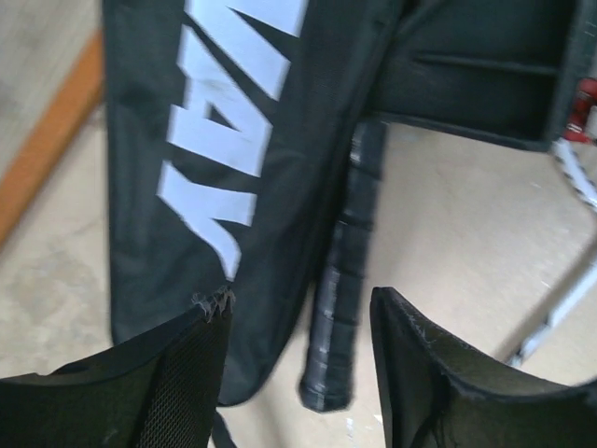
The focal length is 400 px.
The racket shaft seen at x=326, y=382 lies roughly 8 centimeters from the fingertips.
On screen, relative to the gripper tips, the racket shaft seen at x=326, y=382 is lower.
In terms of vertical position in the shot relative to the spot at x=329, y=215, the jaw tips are further down.
